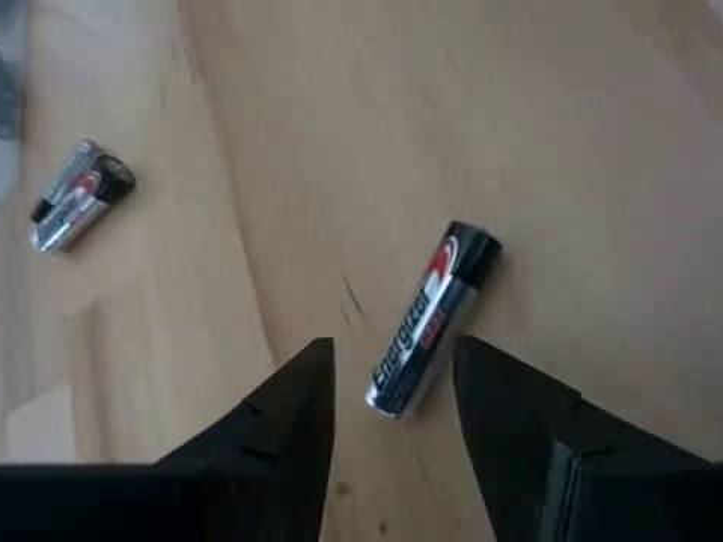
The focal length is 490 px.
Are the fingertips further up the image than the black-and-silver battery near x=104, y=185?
no

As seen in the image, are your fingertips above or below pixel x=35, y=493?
above

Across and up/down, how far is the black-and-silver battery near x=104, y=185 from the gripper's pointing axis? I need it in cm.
left 10.5 cm / up 2.3 cm

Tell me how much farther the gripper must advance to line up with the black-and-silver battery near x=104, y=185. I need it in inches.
3.7 in

